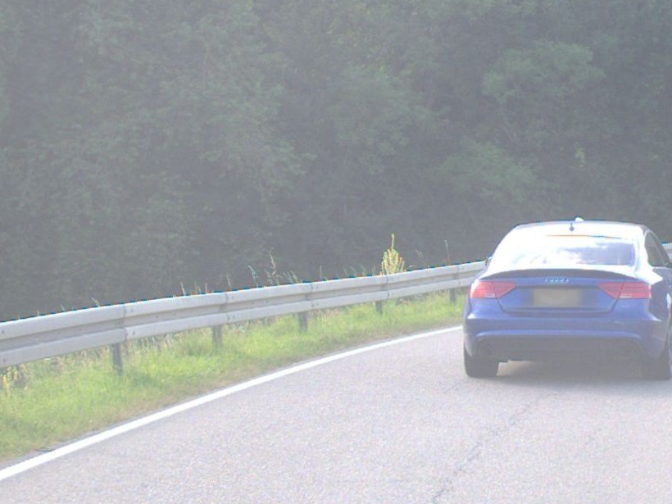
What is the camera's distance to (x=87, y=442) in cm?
1831

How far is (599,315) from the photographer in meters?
23.1

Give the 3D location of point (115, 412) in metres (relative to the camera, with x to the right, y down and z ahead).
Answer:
(-1.56, 1.13, 19.97)

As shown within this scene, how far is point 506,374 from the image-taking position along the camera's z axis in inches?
942

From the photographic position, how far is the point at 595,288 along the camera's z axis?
23.1 m

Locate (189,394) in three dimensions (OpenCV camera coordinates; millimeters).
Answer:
(-1139, 1105, 21990)

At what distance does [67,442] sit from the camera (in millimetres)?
18180

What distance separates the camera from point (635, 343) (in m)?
23.0

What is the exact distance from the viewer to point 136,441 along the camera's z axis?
59.4 ft

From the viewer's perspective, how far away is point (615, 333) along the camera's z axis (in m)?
23.0

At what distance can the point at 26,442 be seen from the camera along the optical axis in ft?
58.4
